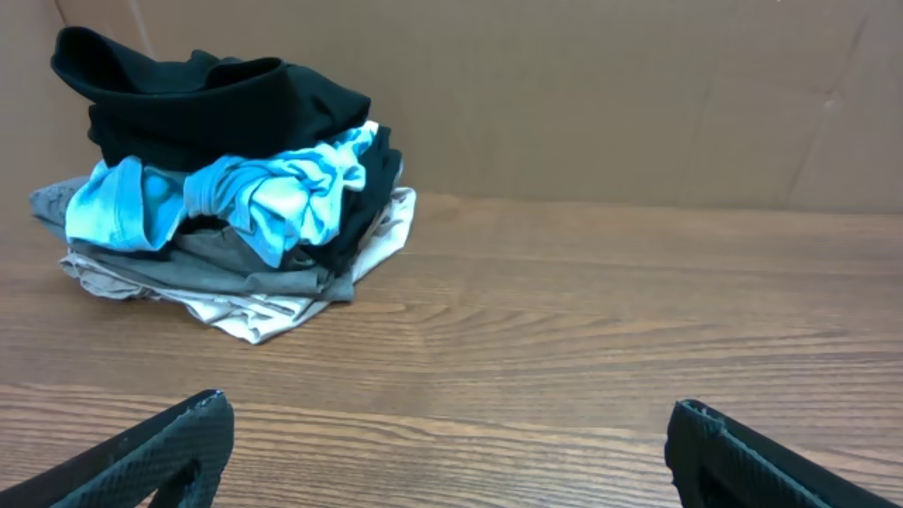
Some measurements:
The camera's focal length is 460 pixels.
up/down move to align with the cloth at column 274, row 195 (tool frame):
0.039 metres down
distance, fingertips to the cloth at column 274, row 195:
0.292 metres
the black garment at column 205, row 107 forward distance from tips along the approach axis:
0.244 metres
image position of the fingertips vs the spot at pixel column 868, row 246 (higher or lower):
lower
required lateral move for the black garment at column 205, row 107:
left
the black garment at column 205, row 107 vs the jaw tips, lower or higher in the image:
higher
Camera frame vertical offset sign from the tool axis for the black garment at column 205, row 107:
up
